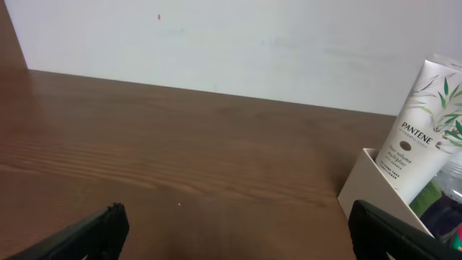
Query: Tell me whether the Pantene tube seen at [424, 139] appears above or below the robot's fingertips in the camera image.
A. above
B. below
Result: A.
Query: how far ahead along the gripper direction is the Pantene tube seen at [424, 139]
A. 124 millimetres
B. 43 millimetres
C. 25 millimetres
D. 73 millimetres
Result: A.
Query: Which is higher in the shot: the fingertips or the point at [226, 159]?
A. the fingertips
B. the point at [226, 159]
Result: B.
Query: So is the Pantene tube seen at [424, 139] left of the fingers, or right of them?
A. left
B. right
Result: B.
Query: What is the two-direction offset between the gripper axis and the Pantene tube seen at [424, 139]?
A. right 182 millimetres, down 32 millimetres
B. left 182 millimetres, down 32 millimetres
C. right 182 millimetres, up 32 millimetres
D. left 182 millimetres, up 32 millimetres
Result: A.
